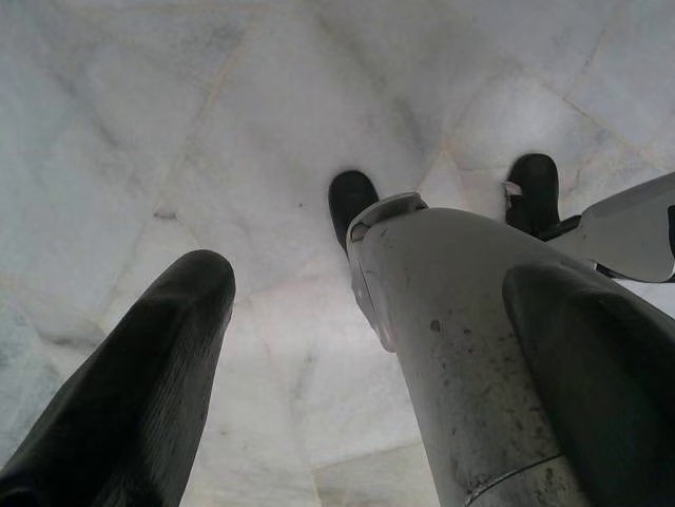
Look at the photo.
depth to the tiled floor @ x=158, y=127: 565 mm
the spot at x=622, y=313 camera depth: 70 mm
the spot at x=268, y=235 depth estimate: 589 mm
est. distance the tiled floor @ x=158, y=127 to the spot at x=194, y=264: 542 mm
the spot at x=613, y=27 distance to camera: 556 mm
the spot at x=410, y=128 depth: 569 mm
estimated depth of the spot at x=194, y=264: 94 mm
